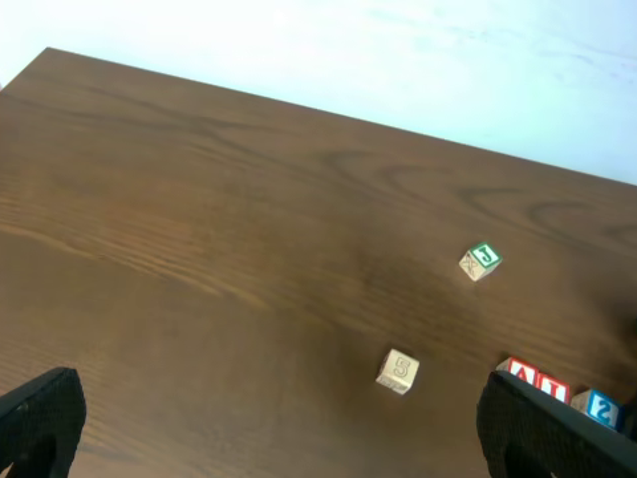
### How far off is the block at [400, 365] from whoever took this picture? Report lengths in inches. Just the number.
16.8

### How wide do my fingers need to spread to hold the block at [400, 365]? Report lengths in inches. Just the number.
1.3

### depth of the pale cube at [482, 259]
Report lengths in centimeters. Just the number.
50.2

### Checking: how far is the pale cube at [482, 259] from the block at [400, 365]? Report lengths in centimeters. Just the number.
17.3

